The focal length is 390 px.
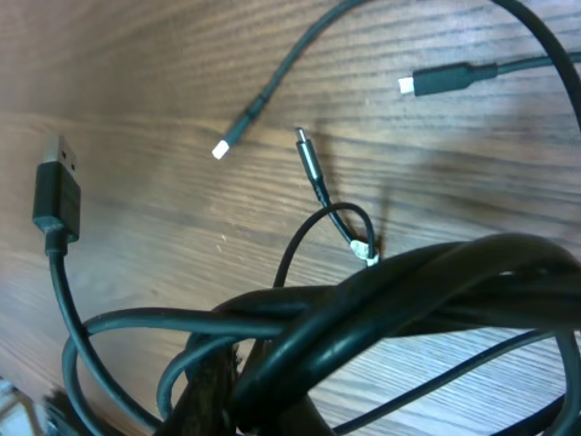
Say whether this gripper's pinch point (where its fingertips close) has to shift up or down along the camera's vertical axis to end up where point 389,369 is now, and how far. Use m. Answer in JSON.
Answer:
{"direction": "down", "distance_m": 0.061}

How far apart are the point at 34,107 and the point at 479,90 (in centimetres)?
37.9

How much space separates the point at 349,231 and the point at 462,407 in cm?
12.1

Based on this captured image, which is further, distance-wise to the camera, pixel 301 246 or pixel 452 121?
pixel 301 246

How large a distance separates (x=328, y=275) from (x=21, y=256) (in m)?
0.408

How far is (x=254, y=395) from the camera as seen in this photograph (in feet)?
0.215

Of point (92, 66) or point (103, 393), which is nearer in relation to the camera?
point (92, 66)

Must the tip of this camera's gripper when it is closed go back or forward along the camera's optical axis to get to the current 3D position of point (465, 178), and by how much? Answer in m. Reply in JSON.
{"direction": "forward", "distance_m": 0.107}

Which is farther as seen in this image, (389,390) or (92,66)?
(92,66)

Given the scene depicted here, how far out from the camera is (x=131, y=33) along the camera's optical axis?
27.5 centimetres

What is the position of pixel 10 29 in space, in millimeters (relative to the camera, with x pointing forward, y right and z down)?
(343, -263, -177)

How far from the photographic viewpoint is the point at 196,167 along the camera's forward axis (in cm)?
28.1

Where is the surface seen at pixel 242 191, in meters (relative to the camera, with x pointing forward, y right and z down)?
(0.268, -0.033, -0.018)

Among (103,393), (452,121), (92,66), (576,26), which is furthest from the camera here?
(103,393)

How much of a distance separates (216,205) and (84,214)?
0.554 ft

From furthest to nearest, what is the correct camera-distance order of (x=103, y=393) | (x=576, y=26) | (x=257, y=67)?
(x=103, y=393) → (x=257, y=67) → (x=576, y=26)

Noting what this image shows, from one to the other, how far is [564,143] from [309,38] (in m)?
0.132

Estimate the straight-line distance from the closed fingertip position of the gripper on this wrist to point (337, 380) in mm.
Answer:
200

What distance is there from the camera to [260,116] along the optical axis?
24.5 cm

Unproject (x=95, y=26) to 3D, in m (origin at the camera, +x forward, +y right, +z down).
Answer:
(0.291, -0.152, -0.149)

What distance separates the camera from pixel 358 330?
66 mm

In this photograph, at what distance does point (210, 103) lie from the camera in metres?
0.260

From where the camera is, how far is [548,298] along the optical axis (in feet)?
0.240

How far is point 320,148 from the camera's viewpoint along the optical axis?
0.763 feet

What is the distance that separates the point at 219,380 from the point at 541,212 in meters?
0.178

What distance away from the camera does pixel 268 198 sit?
26.0 cm

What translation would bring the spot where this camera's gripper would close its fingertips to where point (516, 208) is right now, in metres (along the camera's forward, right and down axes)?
(0.100, 0.115, -0.039)
